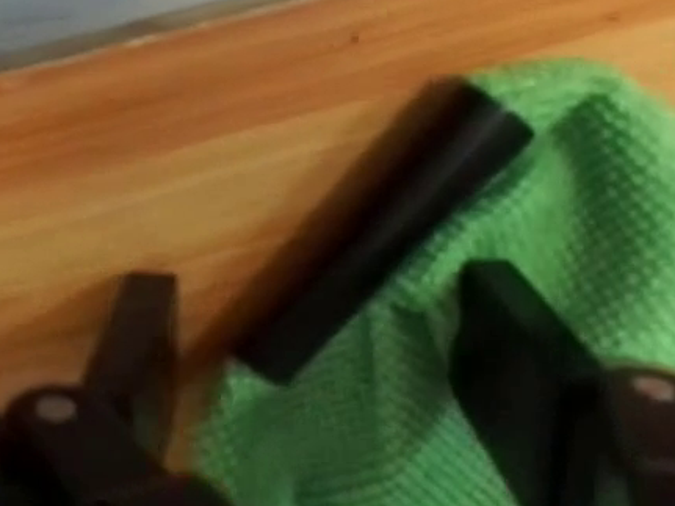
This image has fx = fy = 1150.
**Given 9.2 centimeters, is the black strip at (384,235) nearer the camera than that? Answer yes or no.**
No

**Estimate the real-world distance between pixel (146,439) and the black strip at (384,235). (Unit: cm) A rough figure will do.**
Roughly 6 centimeters

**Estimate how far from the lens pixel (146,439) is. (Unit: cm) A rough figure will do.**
Roughly 12 centimeters

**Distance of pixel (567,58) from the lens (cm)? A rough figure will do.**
Roughly 18 centimeters

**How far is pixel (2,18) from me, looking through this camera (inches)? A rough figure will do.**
Roughly 8 inches

